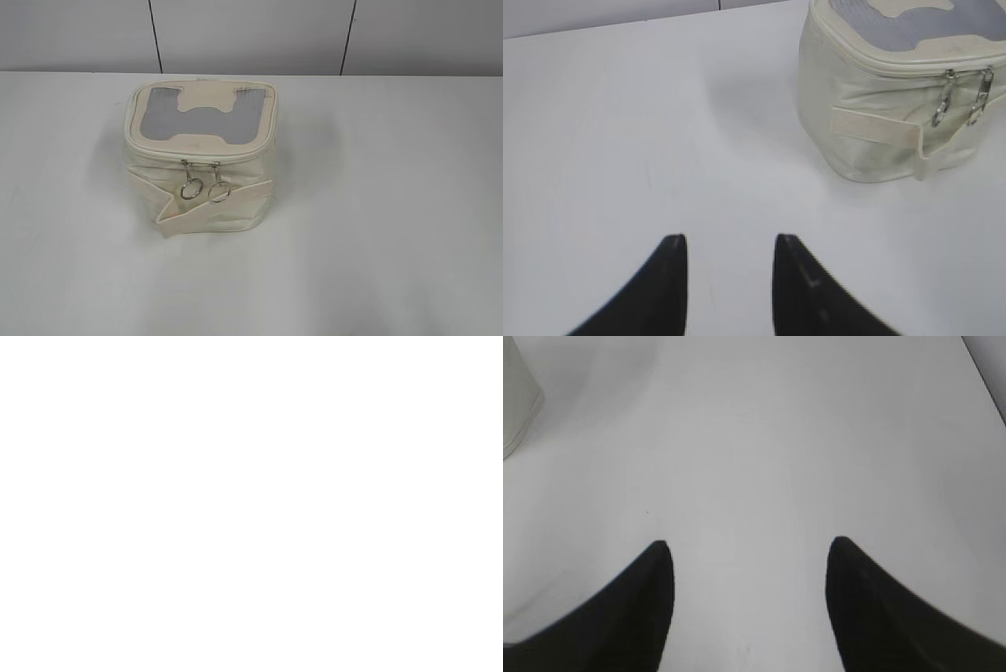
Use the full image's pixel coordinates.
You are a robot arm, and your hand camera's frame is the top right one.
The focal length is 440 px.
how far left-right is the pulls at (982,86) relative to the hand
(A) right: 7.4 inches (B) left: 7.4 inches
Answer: (A)
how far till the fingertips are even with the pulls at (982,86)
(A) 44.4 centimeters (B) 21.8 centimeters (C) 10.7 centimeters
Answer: (B)
